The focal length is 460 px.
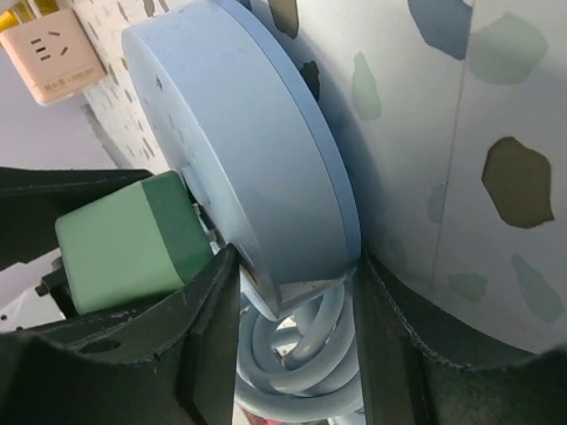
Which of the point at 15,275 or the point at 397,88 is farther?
the point at 15,275

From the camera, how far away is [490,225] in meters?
0.092

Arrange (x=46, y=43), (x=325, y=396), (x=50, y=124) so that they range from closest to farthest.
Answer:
(x=325, y=396) < (x=46, y=43) < (x=50, y=124)

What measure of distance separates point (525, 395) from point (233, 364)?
0.286 feet

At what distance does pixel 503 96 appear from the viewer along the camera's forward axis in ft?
0.239

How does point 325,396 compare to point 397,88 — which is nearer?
point 397,88

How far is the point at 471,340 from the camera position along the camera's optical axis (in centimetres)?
7.4

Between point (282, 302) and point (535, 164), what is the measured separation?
7.3 centimetres

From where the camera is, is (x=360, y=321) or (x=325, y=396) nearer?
(x=360, y=321)

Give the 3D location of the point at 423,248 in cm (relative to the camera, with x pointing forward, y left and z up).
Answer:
(11.9, -3.7, -0.9)

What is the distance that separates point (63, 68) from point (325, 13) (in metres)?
0.327

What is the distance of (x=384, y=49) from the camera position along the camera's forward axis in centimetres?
9.0

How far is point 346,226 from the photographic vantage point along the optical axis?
0.117 meters

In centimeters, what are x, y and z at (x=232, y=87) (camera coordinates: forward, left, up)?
(10.6, 1.2, 2.9)

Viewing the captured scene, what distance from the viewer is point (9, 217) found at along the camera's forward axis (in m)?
0.156

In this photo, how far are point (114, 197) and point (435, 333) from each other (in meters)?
0.120

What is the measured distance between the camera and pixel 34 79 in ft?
1.174

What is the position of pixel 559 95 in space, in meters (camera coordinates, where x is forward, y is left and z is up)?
(0.064, -0.040, 0.017)

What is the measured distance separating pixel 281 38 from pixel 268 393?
4.38 inches

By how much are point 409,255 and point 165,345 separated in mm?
77

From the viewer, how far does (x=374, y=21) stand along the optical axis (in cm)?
8.8

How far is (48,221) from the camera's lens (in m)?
0.166

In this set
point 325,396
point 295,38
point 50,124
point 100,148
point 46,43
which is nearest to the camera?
point 295,38
